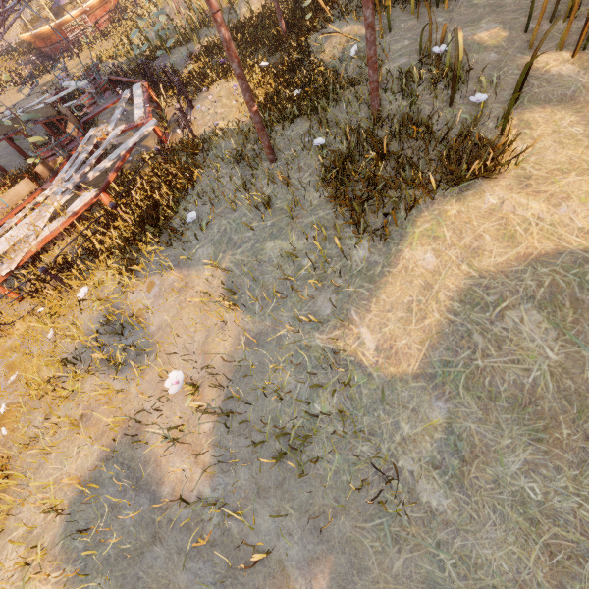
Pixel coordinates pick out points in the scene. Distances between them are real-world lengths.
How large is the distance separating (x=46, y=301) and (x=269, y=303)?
5060 millimetres

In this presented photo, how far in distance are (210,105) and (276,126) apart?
15.3 ft

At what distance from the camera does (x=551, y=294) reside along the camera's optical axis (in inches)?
143

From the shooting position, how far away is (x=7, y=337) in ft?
22.8

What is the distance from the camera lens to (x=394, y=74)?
6.70m

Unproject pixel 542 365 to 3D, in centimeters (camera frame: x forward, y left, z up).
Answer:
(331, -259, -75)

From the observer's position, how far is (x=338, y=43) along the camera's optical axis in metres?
8.87

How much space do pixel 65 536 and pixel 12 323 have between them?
5281mm

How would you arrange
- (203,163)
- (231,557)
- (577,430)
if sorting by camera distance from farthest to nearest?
(203,163) → (231,557) → (577,430)

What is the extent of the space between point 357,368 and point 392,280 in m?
1.30

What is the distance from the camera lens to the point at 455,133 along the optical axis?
208 inches

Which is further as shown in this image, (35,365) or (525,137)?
(35,365)

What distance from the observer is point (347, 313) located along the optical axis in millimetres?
4335

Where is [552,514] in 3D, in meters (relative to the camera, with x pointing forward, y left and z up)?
(2.75, -2.23, -1.91)

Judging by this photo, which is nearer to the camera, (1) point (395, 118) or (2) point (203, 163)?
(1) point (395, 118)

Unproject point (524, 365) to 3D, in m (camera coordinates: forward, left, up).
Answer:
(3.37, -2.45, -0.76)

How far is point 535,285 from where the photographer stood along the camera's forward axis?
12.2 feet

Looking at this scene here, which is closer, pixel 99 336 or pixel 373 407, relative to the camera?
pixel 373 407

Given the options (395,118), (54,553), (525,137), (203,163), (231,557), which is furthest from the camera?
(203,163)

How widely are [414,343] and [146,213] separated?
6.31 meters

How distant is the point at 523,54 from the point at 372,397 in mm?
7023

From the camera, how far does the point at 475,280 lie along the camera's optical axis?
13.0 feet

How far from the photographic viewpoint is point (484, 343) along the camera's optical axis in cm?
361
